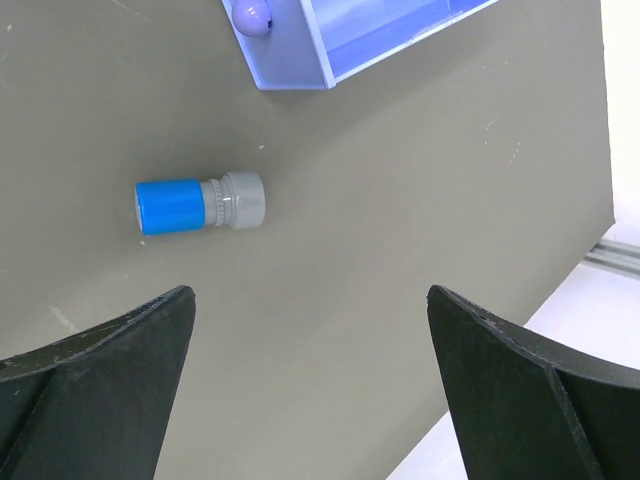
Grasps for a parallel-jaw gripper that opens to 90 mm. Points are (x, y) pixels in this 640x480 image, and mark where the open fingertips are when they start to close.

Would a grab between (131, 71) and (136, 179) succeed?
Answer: No

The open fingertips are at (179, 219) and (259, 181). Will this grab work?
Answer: No

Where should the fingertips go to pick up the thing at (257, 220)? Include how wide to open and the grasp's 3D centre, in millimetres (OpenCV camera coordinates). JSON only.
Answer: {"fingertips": [[191, 156], [199, 242]], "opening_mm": 49, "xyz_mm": [-70, -24, 219]}

